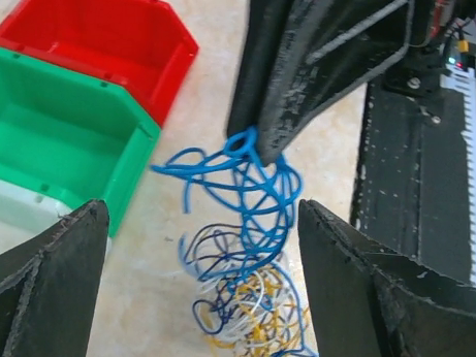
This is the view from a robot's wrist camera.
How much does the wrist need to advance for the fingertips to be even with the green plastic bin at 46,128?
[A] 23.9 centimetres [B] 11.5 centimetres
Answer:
A
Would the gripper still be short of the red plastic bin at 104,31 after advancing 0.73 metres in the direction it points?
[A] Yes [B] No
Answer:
B
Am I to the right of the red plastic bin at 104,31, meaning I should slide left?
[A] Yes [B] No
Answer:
A
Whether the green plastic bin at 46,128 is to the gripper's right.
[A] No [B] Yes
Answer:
A
